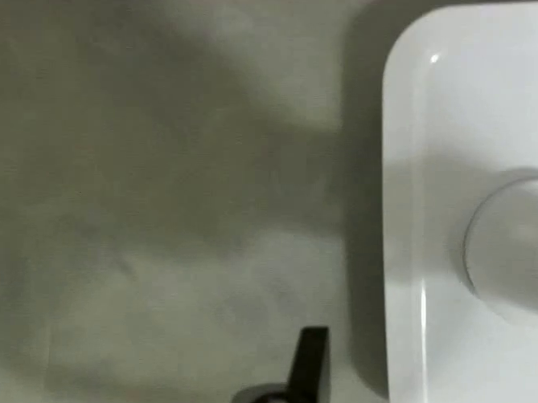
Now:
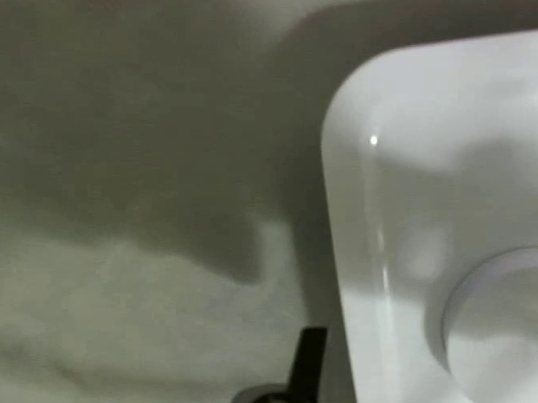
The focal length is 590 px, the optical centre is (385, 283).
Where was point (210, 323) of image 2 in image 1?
[256, 237]
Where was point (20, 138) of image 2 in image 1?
[131, 59]
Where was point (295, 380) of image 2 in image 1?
on the gripper
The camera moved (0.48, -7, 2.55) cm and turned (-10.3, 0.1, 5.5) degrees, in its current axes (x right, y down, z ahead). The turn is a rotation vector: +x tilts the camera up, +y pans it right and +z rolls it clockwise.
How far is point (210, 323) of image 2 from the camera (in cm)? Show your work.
Match in image 1: (256, 237)
Lens distortion: small
Corrected for the turn = (256, 237) rotated by (10.3, -0.1, -5.5) degrees = (242, 141)
Parallax in y = 141 − 323 = -182 px
Pixels from centre = 141 − 283 = -142 px
Depth = (focal length × move down − pixels from centre × move ahead) ÷ parallax = (590 × (-7) − (-142) × 2.55) ÷ (-182) = (-4130 − (-362.1)) ÷ (-182) = -3767.9 ÷ (-182) = 20.7 cm
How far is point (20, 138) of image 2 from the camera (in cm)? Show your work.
Match in image 1: (131, 59)
Lens distortion: small
Corrected for the turn = (131, 59) rotated by (10.3, -0.1, -5.5) degrees = (80, -44)
Parallax in y = -44 − 138 = -182 px
Pixels from centre = -44 − 283 = -327 px
Depth = (focal length × move down − pixels from centre × move ahead) ÷ parallax = (590 × (-7) − (-327) × 2.55) ÷ (-182) = (-4130 − (-833.85)) ÷ (-182) = -3296.15 ÷ (-182) = 18.1 cm
